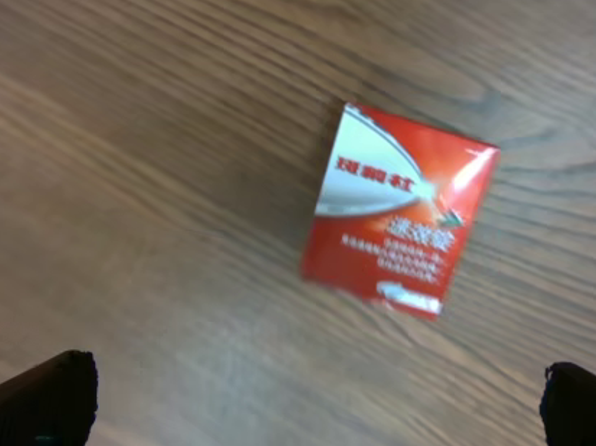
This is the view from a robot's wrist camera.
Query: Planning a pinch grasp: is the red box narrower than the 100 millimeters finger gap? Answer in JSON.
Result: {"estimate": true}
